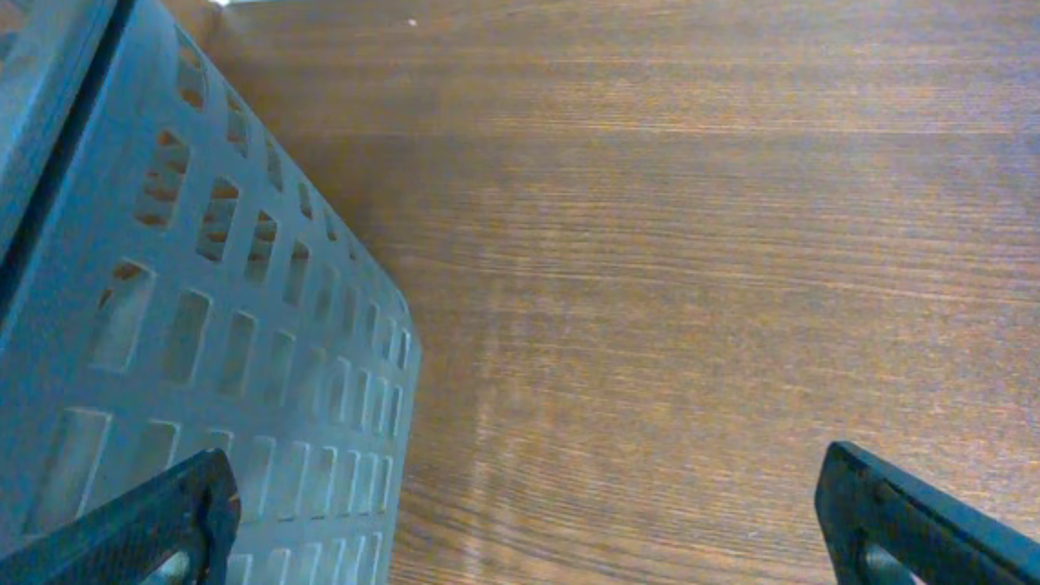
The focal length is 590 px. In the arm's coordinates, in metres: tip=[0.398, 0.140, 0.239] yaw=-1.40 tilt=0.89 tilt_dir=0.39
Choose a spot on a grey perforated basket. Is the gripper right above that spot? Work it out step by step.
Grey perforated basket: at (195, 325)
Going straight down, the gripper lands at: (649, 509)
Gap right in the picture ≈ -0.104 m
Gap up in the picture ≈ 0.043 m
Picture right, in the arm's axes = (cos(yaw), sin(yaw)) = (cos(-1.40), sin(-1.40)) = (0.170, -0.985)
Picture up, in the arm's axes = (-sin(yaw), cos(yaw)) = (0.985, 0.170)
Move = gap right · picture right + gap up · picture up = -0.104 · (0.170, -0.985) + 0.043 · (0.985, 0.170) = (0.025, 0.110) m
Target = tip + move = (0.398, 0.140) + (0.025, 0.110) = (0.423, 0.250) m
Length of the move = √(0.025² + 0.110²) = 0.113 m
Lined up (within 0.02 m)? 0.113 ≥ 0.02, so no
